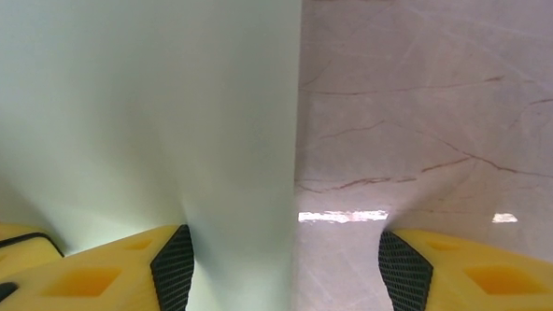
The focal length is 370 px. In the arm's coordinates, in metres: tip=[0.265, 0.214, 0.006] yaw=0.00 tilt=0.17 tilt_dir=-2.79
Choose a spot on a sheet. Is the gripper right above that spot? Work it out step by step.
Sheet: pixel (149, 47)
Going straight down, the gripper lands at: (290, 240)
Offset right in the image: about -0.027 m
Offset up in the image: about 0.051 m
Image right, in the arm's axes = (cos(yaw), sin(yaw)) = (cos(0.00), sin(0.00)) = (1.000, 0.000)
Image up, in the arm's axes = (-sin(yaw), cos(yaw)) = (0.000, 1.000)
Move = offset right * image right + offset up * image up = -0.027 * (1.000, 0.000) + 0.051 * (0.000, 1.000) = (-0.027, 0.051) m
Goal = tip + move = (0.265, 0.214) + (-0.027, 0.051) = (0.238, 0.265) m
Length of the move = sqrt((-0.027)^2 + 0.051^2) = 0.058 m
Lined up (within 0.02 m)? 0.058 >= 0.02, so no
